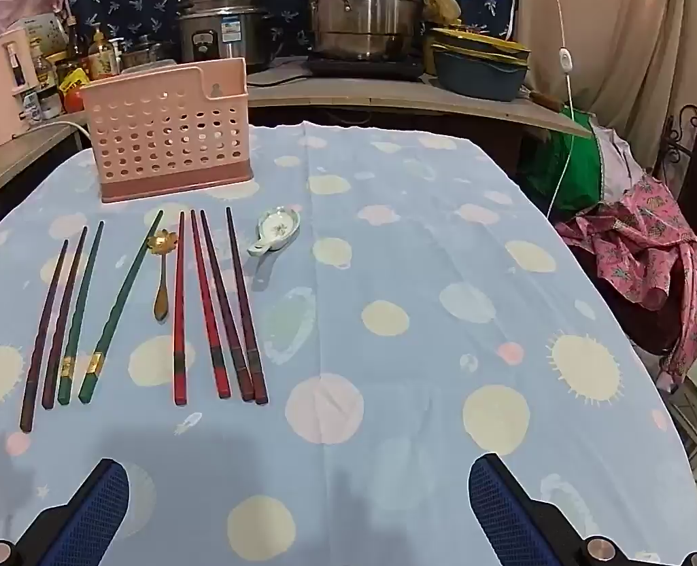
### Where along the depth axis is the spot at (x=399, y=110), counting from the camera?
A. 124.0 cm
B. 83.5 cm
B.

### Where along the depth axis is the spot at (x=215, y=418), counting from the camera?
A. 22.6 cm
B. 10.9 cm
A.

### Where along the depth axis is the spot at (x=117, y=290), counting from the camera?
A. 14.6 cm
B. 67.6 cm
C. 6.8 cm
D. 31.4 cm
D.

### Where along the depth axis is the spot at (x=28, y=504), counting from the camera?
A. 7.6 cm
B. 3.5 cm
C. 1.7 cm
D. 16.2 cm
D.

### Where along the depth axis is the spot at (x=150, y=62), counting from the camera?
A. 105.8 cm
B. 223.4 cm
A.

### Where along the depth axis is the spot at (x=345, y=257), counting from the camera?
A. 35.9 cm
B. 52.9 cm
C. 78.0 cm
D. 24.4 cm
A.

